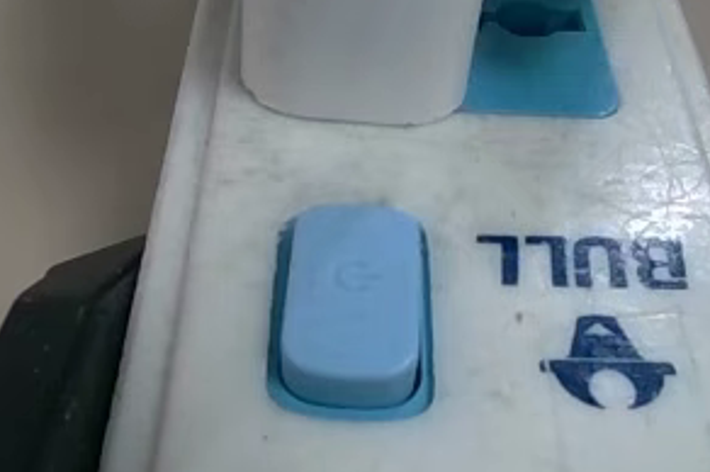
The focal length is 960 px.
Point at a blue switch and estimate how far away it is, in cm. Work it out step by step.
Location: (353, 334)
Opposite edges: (278, 310), (424, 310)
Apparent size = 424 - 278 = 146 px
Physical size: about 1.2 cm
Depth = focal length * physical size / apparent size = 960 * 1.2 / 146 = 7.9 cm
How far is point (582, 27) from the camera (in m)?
0.111
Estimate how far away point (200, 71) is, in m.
0.105
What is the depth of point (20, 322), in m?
0.078
